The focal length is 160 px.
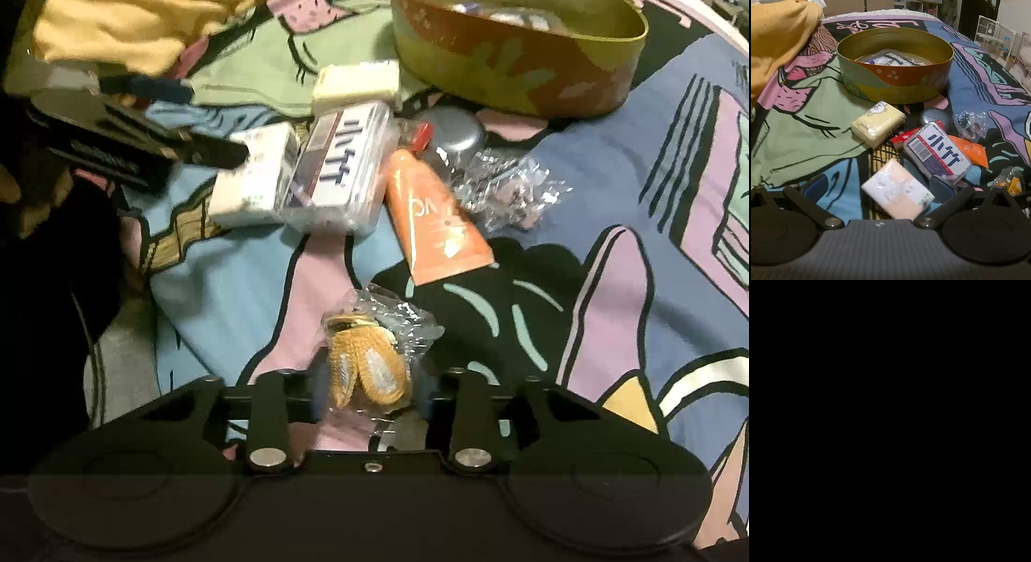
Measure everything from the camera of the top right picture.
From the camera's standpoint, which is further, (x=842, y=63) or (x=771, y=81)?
(x=771, y=81)

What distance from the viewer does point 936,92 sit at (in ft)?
1.031

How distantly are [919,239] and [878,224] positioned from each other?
0.018 meters

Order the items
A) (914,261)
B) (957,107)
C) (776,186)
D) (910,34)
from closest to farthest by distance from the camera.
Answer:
1. (914,261)
2. (776,186)
3. (957,107)
4. (910,34)

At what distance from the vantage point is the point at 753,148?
0.220m

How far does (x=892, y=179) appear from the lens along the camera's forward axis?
0.186 meters

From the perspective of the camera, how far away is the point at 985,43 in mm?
1475

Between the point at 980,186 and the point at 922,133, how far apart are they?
0.120 meters

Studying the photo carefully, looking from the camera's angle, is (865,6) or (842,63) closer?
(842,63)

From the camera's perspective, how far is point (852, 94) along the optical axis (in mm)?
320

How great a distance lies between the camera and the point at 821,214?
0.208 ft

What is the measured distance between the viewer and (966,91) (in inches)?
13.15

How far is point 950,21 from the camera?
88.11 inches

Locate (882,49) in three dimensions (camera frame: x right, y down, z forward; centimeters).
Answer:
(-2.4, -27.5, 43.5)

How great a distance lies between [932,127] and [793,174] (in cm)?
20.9

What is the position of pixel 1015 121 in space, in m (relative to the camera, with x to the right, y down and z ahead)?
(0.275, -0.037, 0.272)

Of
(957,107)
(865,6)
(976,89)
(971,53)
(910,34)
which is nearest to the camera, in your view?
(957,107)

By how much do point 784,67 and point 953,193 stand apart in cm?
53.7

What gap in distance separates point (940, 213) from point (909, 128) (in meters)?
0.214

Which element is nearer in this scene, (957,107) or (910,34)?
(957,107)

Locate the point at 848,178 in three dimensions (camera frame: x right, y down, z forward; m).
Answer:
(-0.056, 0.052, 0.207)

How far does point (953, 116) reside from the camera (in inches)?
11.23

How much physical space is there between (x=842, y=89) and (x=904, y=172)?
23.4cm
